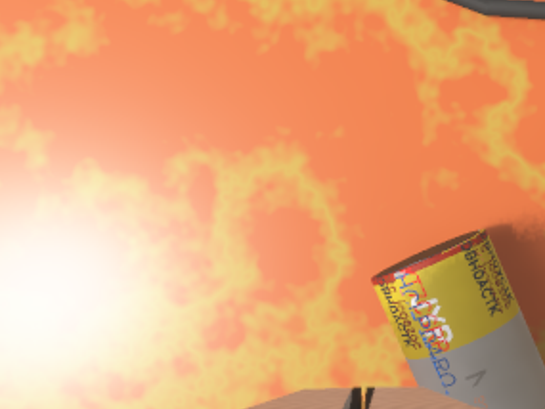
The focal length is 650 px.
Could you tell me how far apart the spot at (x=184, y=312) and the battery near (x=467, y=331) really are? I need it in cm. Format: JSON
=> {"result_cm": 8.2}
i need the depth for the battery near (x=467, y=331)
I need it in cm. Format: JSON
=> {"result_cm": 14.8}
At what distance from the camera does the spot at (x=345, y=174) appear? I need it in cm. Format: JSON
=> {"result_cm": 18.6}
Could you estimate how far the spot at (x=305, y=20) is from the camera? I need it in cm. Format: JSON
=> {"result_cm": 18.9}
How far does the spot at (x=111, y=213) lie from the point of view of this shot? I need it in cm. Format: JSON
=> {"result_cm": 19.4}
